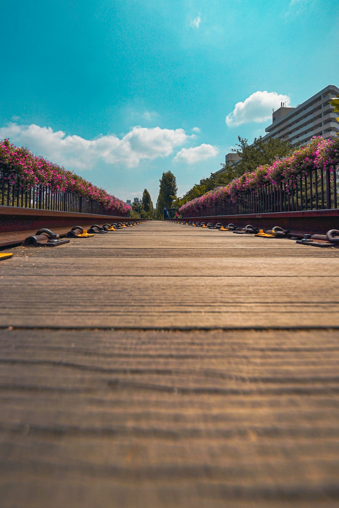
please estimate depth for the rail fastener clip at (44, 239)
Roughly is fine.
Maybe 1.2 m.
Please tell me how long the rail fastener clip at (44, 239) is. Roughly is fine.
I make the rail fastener clip at (44, 239) about 0.2 m.
